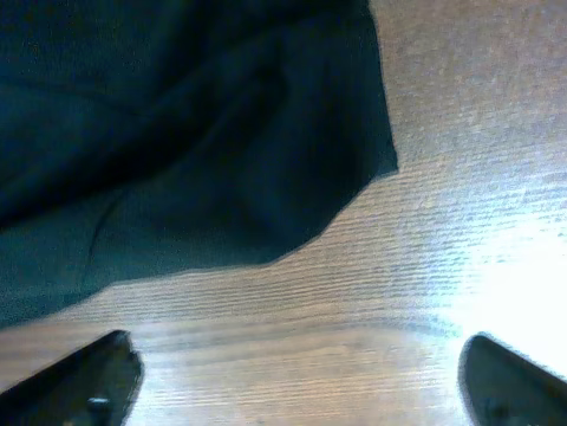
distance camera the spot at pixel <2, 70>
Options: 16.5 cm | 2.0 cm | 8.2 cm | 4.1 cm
16.5 cm

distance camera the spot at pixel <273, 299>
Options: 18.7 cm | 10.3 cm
18.7 cm

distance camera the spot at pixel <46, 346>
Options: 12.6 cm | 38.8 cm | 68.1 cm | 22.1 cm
22.1 cm

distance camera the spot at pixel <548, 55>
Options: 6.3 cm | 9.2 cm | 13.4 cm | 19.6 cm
13.4 cm

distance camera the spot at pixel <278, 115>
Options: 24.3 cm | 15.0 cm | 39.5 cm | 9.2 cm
15.0 cm

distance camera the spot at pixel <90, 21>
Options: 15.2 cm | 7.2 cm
15.2 cm

